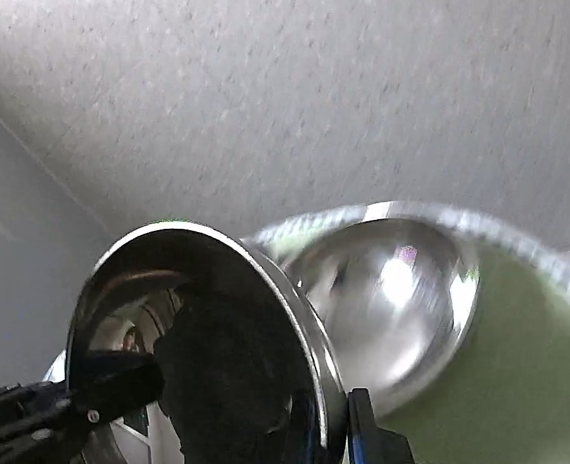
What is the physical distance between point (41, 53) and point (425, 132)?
119.6 centimetres

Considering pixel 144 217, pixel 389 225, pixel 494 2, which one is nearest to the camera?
pixel 389 225

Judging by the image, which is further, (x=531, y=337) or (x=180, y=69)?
(x=180, y=69)

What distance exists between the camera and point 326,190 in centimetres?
118.9

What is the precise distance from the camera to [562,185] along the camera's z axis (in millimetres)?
985

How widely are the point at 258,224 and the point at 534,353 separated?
1.164m

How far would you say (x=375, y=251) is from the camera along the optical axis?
0.780ft

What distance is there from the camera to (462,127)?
961 mm

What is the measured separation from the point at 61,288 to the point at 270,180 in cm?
79.1

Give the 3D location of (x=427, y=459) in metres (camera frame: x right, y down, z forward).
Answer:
(0.077, 0.123, 0.175)

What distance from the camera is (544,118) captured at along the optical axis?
875 millimetres

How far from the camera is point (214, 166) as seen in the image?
118.2 cm

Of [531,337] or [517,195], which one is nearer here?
[531,337]

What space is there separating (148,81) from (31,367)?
0.905 m

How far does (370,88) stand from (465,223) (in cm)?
77.4

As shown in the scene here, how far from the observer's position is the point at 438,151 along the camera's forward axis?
1.025m

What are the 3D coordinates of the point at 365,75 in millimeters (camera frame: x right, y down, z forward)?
(192, -408, 926)

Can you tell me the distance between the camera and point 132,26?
0.896 meters

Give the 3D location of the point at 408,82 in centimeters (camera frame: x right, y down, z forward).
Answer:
(30.5, -39.8, 91.8)

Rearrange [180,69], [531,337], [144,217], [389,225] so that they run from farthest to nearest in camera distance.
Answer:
[144,217]
[180,69]
[389,225]
[531,337]

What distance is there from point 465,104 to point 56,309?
137.5cm

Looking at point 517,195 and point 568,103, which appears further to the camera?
point 517,195

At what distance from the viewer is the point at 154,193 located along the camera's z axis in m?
1.283
